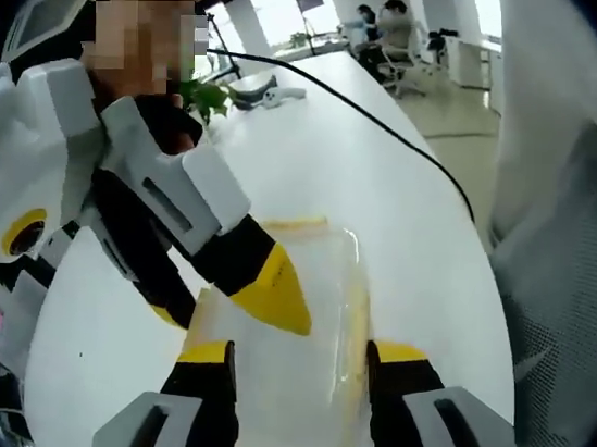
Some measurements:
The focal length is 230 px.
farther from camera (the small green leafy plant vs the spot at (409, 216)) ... The small green leafy plant
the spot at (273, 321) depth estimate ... 97 mm
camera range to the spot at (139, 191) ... 73 mm
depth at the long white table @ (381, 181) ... 289 mm
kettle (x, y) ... Not in the image
